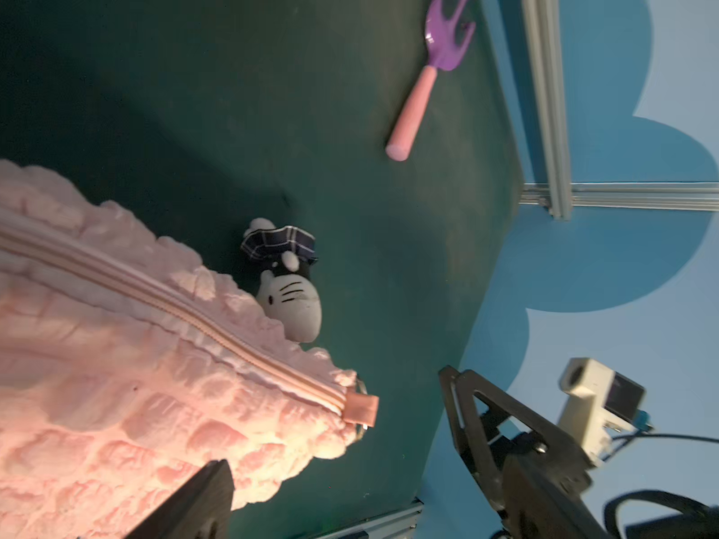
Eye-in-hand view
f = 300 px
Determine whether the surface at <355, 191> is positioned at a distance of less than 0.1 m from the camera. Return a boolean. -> false
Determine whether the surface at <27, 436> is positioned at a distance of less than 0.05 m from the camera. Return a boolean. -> false
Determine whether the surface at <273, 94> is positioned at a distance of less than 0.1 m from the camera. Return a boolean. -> false
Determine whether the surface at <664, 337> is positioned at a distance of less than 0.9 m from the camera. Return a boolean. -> true
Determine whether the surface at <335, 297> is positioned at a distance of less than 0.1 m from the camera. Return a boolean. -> false
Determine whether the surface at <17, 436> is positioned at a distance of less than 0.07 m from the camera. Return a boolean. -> false
